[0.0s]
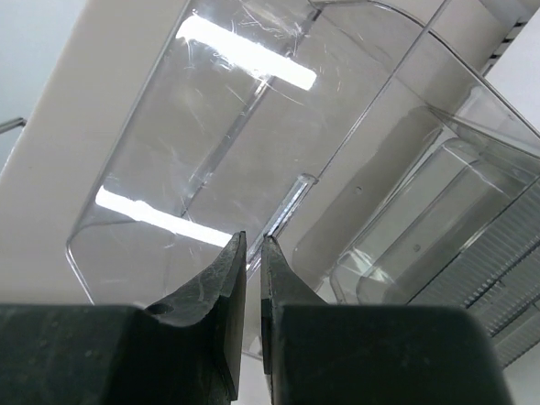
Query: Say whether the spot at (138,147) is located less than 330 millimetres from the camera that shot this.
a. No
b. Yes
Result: a. No
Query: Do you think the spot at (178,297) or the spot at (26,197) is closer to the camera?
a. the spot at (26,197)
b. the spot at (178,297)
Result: b. the spot at (178,297)
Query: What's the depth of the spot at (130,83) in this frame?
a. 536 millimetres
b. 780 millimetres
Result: a. 536 millimetres
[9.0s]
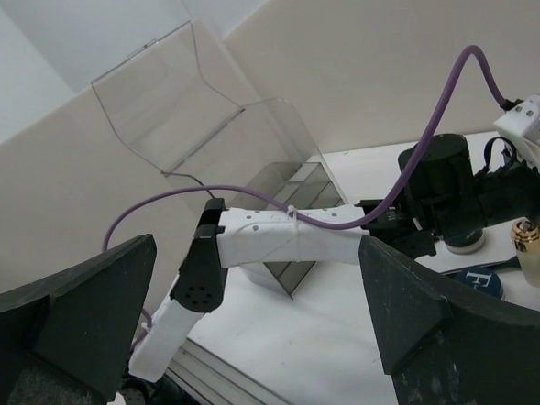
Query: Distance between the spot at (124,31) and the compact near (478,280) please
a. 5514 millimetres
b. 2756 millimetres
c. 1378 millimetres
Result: c. 1378 millimetres
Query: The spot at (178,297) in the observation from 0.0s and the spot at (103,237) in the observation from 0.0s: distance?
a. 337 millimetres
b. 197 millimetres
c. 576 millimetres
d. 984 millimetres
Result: c. 576 millimetres
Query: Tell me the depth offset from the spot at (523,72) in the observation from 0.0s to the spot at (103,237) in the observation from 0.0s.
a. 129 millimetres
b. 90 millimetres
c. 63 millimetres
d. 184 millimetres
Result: b. 90 millimetres
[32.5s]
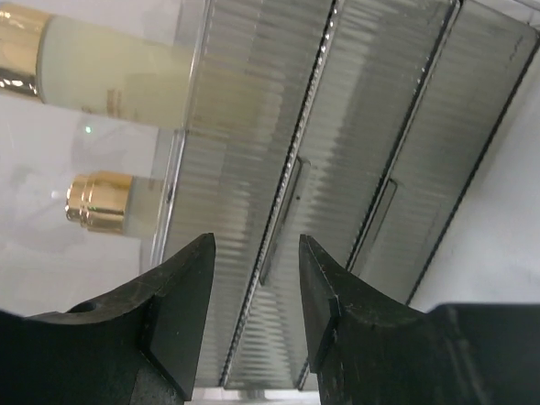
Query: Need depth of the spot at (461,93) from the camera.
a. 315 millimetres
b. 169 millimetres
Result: b. 169 millimetres
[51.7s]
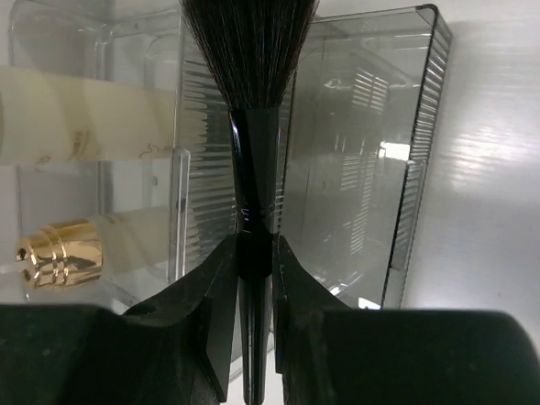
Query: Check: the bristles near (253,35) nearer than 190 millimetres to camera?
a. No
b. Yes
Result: b. Yes
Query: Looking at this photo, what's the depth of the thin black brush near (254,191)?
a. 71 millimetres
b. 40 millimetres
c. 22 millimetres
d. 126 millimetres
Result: d. 126 millimetres
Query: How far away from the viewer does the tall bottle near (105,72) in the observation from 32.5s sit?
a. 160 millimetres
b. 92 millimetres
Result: a. 160 millimetres
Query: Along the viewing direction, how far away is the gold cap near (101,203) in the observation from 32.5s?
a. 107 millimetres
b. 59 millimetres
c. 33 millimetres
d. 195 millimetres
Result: d. 195 millimetres
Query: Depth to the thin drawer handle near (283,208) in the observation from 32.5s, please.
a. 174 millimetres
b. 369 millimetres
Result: a. 174 millimetres
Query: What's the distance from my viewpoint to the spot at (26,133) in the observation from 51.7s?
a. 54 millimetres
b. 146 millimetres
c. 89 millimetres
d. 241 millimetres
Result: b. 146 millimetres
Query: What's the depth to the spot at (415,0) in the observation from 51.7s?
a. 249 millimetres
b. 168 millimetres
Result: a. 249 millimetres
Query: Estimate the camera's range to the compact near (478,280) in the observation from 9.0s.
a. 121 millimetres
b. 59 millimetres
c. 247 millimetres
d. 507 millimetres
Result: d. 507 millimetres
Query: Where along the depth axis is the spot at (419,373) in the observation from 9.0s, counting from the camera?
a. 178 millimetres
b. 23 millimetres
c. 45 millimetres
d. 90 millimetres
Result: d. 90 millimetres
